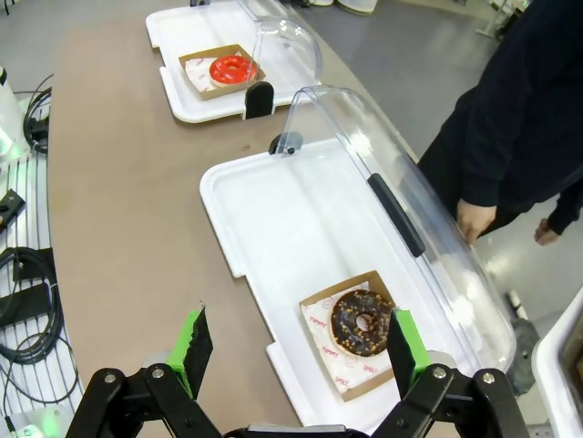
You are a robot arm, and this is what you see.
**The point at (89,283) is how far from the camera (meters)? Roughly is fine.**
Depth: 0.40 meters.

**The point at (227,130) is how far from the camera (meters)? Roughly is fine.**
Depth: 0.57 meters.

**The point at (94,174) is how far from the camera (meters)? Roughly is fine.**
Depth: 0.48 meters.

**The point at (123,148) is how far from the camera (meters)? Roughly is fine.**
Depth: 0.51 meters.

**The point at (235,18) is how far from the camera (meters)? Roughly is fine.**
Depth: 0.74 meters.

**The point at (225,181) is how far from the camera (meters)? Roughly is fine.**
Depth: 0.50 meters.

